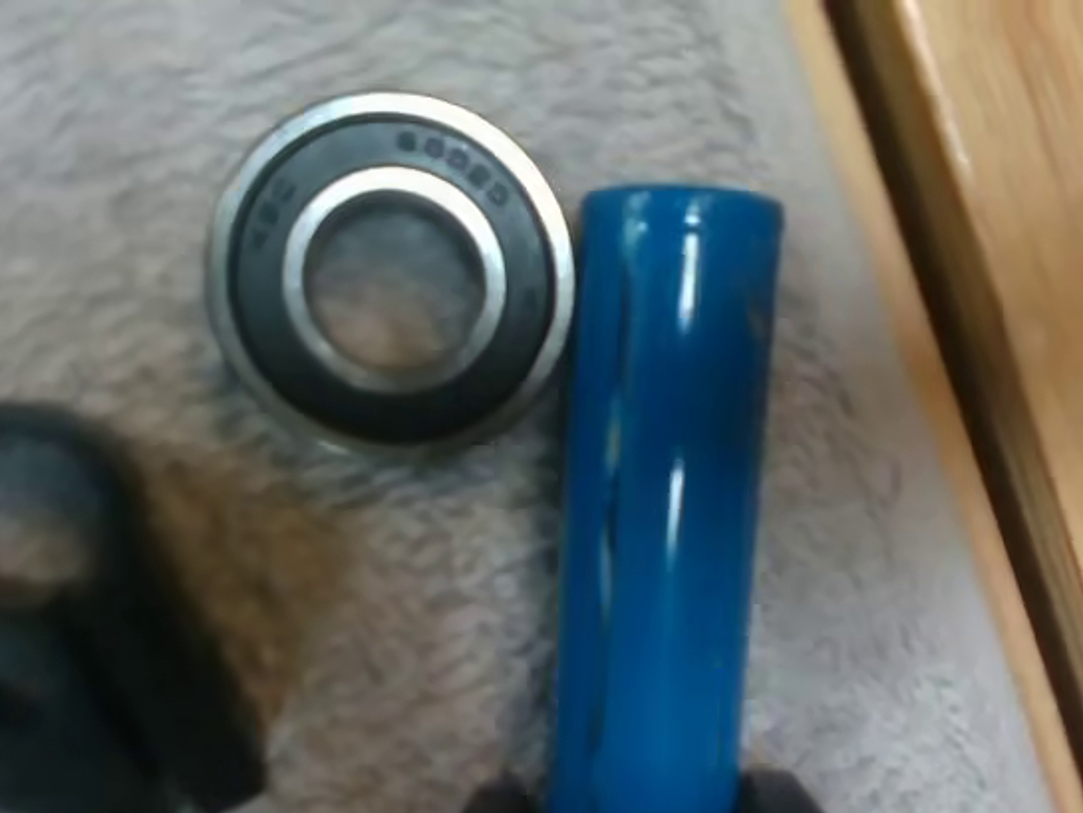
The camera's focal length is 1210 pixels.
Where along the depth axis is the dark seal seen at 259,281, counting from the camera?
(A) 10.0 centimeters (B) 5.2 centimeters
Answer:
(A) 10.0 centimeters
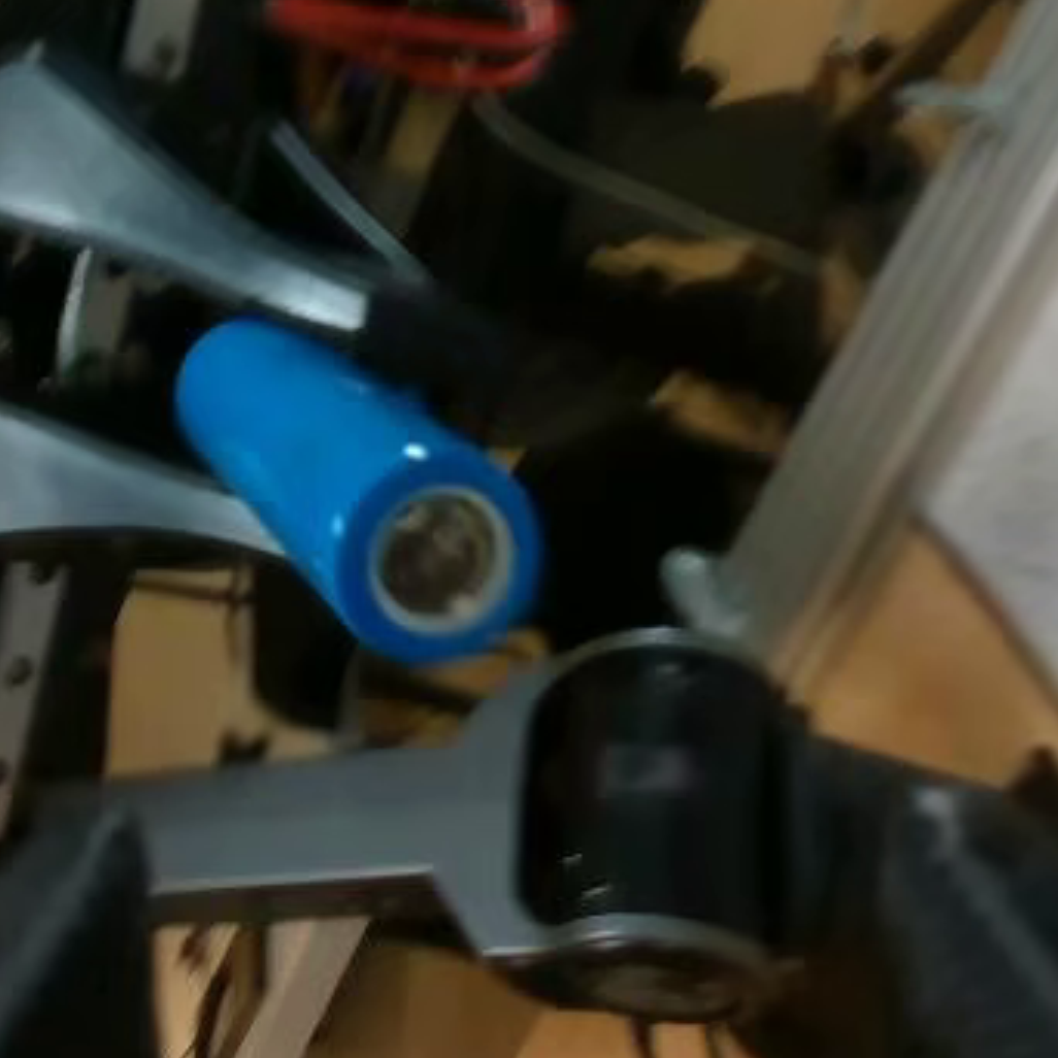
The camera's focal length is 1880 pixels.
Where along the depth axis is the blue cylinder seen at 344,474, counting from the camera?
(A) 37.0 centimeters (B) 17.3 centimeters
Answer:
(B) 17.3 centimeters
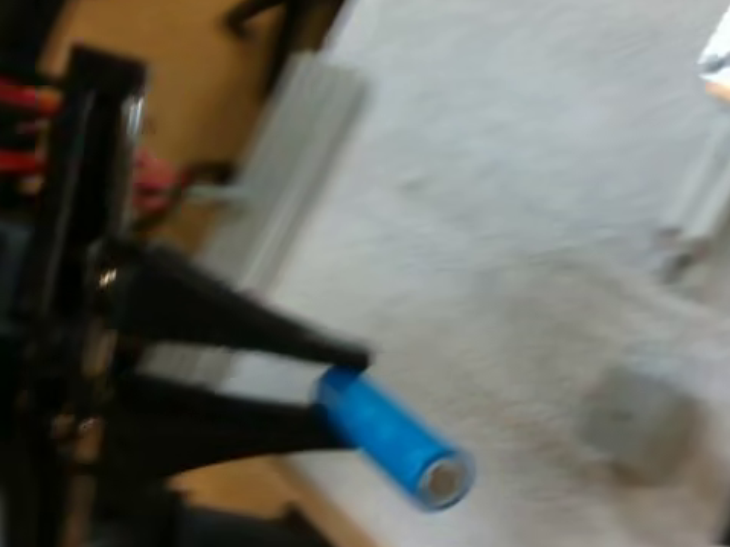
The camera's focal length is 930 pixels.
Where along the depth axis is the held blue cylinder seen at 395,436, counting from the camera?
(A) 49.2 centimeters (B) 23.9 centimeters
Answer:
(B) 23.9 centimeters
